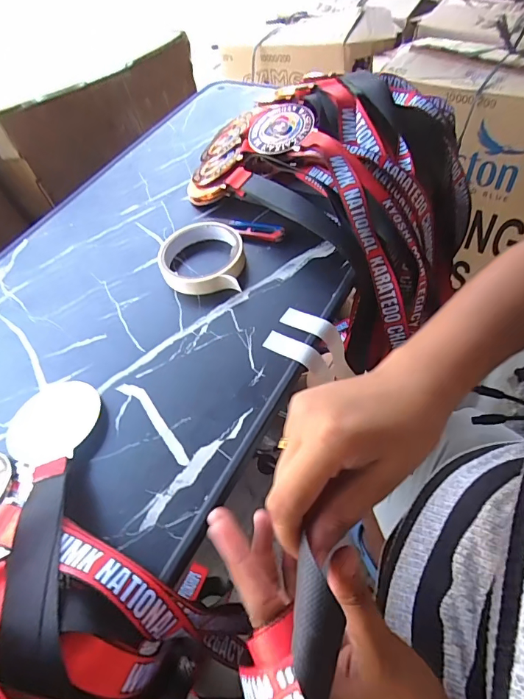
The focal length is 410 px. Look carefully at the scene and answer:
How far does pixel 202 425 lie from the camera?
12.96 inches

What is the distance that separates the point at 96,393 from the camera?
1.165 ft

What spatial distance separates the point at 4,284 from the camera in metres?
0.468

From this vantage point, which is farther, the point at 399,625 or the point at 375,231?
the point at 375,231

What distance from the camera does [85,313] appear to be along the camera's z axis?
423 mm

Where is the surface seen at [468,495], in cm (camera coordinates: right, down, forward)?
(16.4, 11.6, 32.7)

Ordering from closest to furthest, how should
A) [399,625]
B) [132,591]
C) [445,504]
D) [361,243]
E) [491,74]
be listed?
[132,591] < [399,625] < [445,504] < [361,243] < [491,74]

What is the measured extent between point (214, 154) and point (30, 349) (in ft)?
1.048

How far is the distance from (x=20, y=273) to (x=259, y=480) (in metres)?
0.366

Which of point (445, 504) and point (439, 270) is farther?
point (439, 270)

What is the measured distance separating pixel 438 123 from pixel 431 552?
45.1 centimetres

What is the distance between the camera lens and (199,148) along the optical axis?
1.950ft

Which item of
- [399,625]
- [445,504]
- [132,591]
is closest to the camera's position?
[132,591]

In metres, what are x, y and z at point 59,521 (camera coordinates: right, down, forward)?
(-0.136, 0.115, 0.276)

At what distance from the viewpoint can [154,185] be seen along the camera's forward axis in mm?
548

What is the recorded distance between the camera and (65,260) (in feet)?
1.577

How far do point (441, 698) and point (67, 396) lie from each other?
330 millimetres

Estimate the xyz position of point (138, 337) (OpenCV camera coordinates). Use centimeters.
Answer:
(-11.8, -1.2, 39.5)

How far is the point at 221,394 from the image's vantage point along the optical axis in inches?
13.53

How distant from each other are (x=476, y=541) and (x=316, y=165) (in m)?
0.390

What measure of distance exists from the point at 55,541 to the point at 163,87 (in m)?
0.809

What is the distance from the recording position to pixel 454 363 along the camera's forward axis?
0.828 feet

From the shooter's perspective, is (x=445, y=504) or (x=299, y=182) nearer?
(x=445, y=504)
